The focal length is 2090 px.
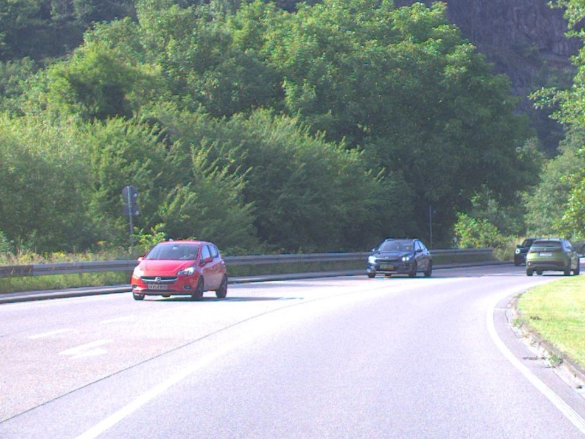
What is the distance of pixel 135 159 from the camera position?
76.3 meters

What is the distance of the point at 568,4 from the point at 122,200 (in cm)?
3637

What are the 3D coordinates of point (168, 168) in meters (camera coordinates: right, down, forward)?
(-4.59, -1.89, 77.72)

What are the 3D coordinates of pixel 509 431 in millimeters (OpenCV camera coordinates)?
(1737, 1690, 16609)

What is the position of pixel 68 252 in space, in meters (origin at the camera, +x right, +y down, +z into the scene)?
(-7.23, 1.08, 67.89)

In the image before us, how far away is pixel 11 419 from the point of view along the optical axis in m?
17.7

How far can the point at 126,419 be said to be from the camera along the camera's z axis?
58.0 feet

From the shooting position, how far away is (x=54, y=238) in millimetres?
64790

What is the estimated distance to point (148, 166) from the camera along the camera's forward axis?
7585 cm

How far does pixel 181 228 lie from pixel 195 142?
17.0 ft

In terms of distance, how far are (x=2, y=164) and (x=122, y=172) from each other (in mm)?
9771

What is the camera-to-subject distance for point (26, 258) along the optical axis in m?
56.9

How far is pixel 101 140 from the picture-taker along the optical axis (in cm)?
7727

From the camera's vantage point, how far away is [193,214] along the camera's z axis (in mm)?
75743

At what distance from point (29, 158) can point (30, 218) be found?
2.06 m

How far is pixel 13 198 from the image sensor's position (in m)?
66.4
